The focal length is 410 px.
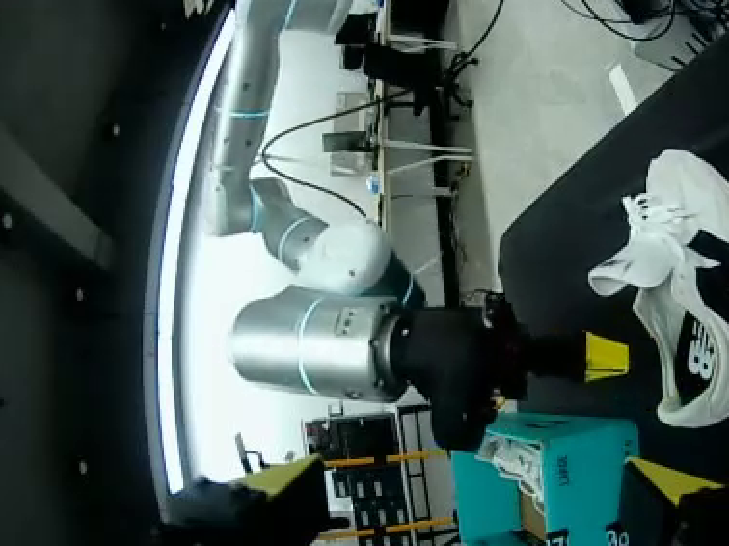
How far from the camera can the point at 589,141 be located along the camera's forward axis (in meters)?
1.58

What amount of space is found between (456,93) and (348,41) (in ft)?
4.35

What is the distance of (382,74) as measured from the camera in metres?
2.86

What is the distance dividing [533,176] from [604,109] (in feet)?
2.37

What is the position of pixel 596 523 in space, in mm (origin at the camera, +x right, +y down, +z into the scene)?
(275, 314, 374)

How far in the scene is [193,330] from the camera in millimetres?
3226

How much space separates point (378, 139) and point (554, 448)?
3073mm

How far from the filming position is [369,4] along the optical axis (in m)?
3.86

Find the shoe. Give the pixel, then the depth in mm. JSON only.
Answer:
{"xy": [701, 282], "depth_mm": 259}

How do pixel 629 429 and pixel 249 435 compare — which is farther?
pixel 249 435

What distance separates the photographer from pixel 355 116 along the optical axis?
3.76m

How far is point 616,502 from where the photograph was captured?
0.38 m

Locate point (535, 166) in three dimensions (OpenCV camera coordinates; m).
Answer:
(0.927, -0.623, 2.096)

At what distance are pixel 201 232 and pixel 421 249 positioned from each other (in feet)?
6.66

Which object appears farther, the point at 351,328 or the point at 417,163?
the point at 417,163

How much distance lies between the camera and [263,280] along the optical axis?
337.7 cm

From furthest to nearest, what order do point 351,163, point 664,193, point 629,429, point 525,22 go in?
1. point 351,163
2. point 525,22
3. point 629,429
4. point 664,193

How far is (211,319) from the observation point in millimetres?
3261
